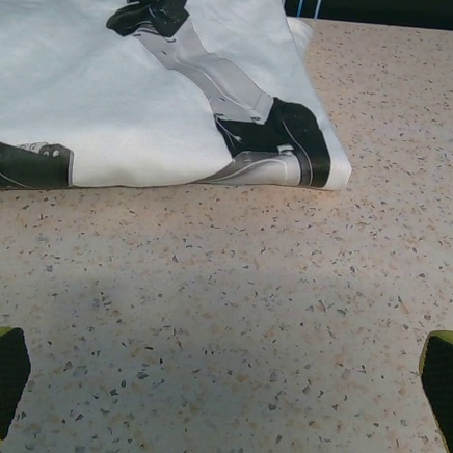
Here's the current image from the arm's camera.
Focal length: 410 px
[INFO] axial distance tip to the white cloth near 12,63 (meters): 0.17
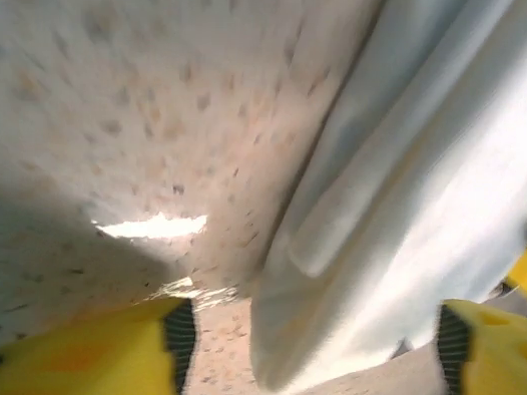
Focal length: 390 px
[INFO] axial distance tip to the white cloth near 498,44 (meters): 0.04
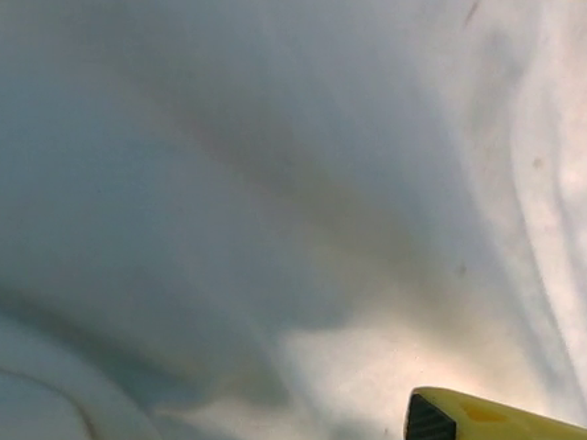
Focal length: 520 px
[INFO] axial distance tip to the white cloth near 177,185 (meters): 0.02
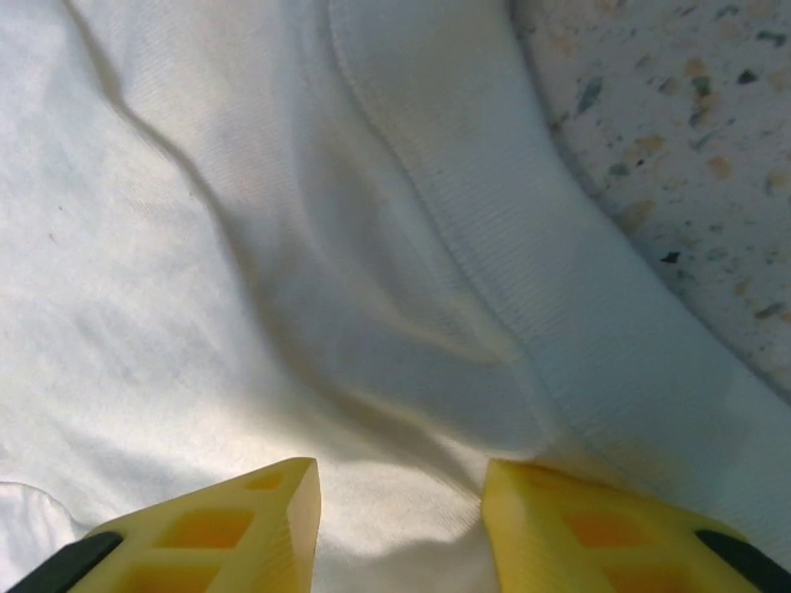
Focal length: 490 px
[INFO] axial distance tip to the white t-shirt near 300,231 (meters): 0.02
